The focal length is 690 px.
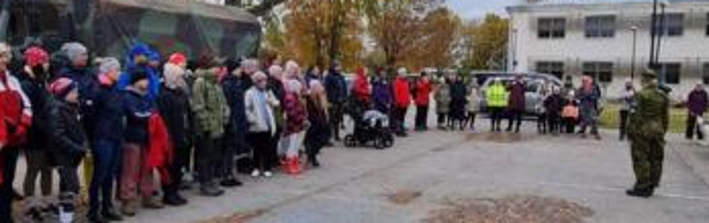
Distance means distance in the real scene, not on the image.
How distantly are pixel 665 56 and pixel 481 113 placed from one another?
1111 inches

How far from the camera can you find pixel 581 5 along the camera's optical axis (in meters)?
48.1

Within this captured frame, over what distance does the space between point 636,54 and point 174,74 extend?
44469 mm

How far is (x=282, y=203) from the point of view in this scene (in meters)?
7.52

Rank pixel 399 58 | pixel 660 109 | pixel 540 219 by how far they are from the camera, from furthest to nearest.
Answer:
pixel 399 58 → pixel 660 109 → pixel 540 219

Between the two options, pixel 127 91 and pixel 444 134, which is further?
pixel 444 134

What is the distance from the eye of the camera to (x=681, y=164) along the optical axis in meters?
12.7

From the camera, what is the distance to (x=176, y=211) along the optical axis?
6931 millimetres

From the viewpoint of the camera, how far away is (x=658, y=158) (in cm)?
892

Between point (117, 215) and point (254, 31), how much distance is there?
36.0 feet

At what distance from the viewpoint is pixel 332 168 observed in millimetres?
10342

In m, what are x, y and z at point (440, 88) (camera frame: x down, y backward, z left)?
(-0.61, -18.67, -2.29)

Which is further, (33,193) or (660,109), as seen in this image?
(660,109)

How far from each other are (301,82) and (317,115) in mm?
654

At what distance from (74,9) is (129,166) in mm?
6322

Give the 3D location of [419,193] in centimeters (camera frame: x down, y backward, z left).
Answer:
(100, -848, -79)

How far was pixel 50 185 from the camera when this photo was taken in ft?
22.0

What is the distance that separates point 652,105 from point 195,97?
5.68m

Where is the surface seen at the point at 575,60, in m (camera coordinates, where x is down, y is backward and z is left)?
(-3.55, -48.58, -15.28)

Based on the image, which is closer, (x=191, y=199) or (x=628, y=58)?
(x=191, y=199)

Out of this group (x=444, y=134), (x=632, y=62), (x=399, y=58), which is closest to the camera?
(x=444, y=134)

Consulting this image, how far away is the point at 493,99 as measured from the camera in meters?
18.3

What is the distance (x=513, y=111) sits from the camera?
17965 millimetres
